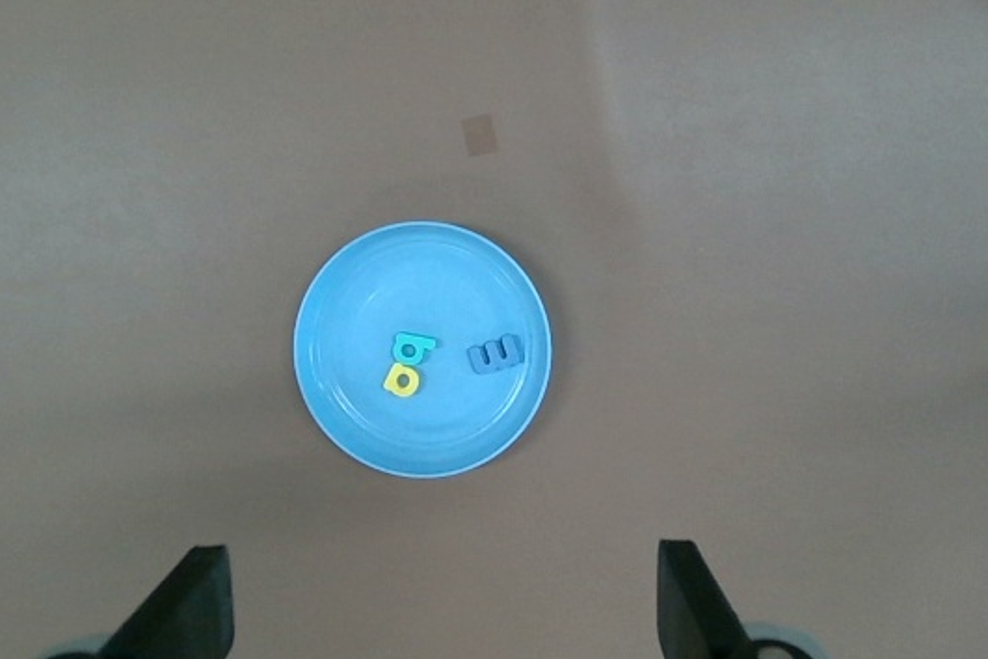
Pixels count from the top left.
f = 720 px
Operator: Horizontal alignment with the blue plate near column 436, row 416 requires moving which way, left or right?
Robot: Left
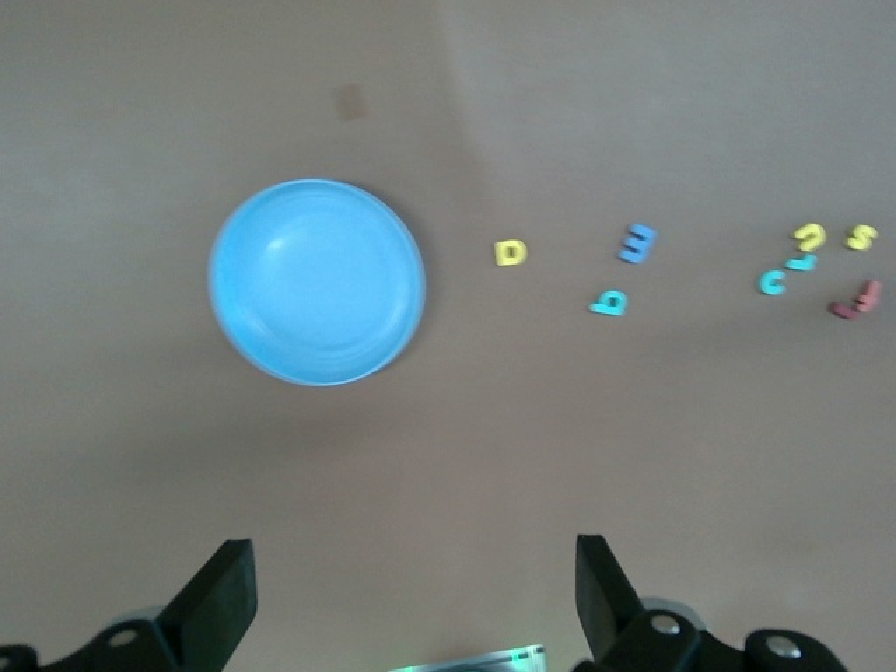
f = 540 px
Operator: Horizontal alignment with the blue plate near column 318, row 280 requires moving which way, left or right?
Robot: Left
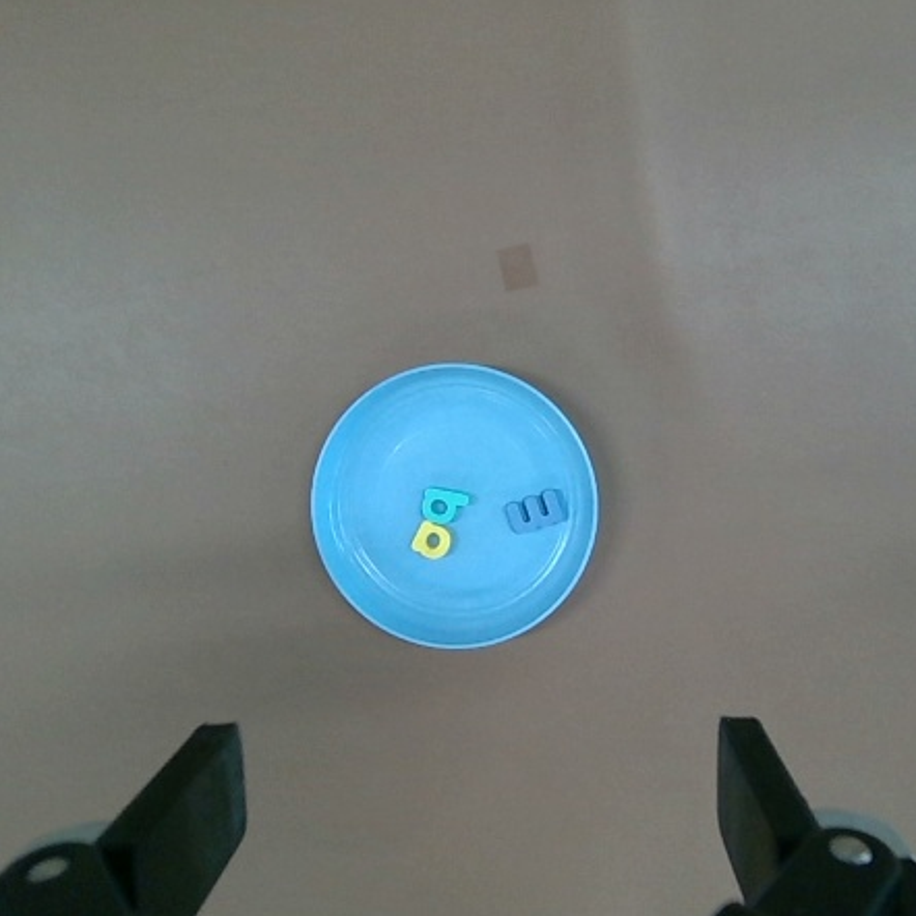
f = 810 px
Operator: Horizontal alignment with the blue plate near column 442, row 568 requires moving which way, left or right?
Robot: Left
